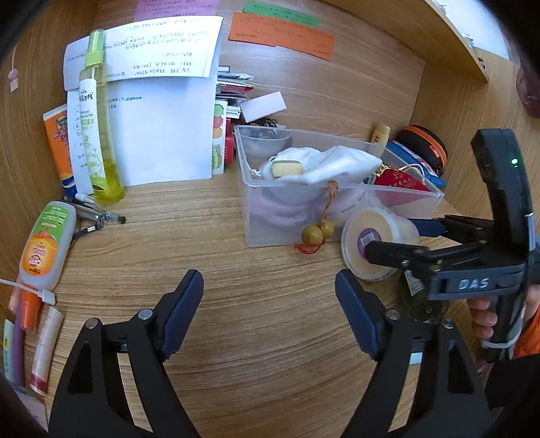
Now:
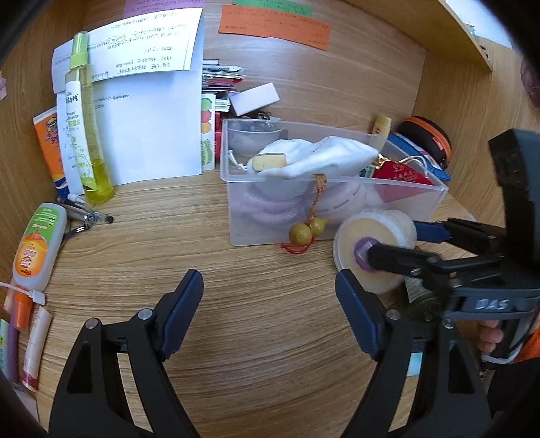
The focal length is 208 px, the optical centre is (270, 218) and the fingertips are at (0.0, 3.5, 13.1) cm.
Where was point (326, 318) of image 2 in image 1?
[337, 312]
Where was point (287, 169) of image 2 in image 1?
[306, 176]
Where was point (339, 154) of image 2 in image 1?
[348, 163]
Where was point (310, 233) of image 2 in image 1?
[322, 235]
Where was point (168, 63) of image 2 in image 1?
[187, 69]
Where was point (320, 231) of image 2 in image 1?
[330, 233]
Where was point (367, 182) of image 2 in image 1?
[370, 188]
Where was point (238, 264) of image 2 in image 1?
[254, 263]
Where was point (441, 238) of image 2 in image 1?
[438, 232]
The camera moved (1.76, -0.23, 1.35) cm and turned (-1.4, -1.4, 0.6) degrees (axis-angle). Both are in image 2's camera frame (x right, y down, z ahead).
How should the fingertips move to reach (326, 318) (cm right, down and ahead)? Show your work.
In image 1: (337, 312)
Lens distortion: too large to triangulate
Estimated depth ≈ 14.2 cm
Right of the camera ≈ 4.3 cm
Down from the camera ≈ 7.7 cm
Offset = (right, down, depth) - fingertips = (4.3, 7.7, 14.2) - (0.0, 3.5, 13.1) = (4.3, 4.2, 1.1) cm
Between the fingers? no
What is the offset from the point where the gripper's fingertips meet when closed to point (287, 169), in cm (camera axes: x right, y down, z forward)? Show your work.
In image 1: (306, 176)
Lens distortion: small
Corrected for the turn = (306, 176) rotated by (1.4, 1.4, -0.6) degrees = (311, 170)
Parallax in x = 311 - 287 = 24 px
Pixels from centre = 311 - 270 = 41 px
Depth = (focal length · move right - pixels from centre · move ahead) / parallax = (208 · 1.76 - 41 · 1.35) / 24 = (366.08 - 55.35) / 24 = 310.73 / 24 = 12.9 cm
Right of the camera = (x - centre x) · depth / focal length = (287 - 270) · 12.9 / 208 = 1.1 cm
Down from the camera = (y - centre y) · depth / focal length = (169 - 218) · 12.9 / 208 = -3.0 cm
Offset = (right, down, depth) - fingertips = (1.1, -3.0, 12.9) - (0.0, 3.5, 13.1) = (1.1, -6.5, -0.2) cm
Between the fingers? no
